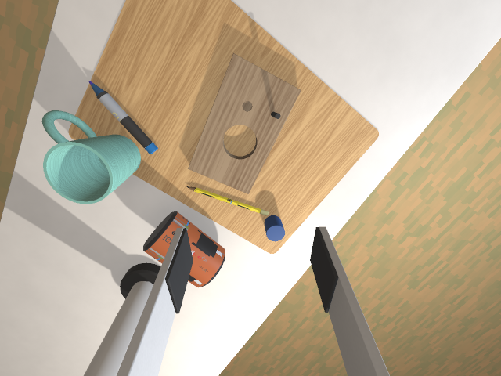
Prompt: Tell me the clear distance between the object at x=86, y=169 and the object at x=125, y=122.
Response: 0.9 centimetres

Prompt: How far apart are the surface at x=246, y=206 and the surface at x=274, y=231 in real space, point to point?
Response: 6.0 centimetres

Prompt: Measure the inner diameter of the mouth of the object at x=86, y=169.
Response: 6.7 centimetres

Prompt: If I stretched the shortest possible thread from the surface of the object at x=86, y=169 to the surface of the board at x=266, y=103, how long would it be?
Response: 7.3 centimetres

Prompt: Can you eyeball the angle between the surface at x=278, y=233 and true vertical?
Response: 90 degrees

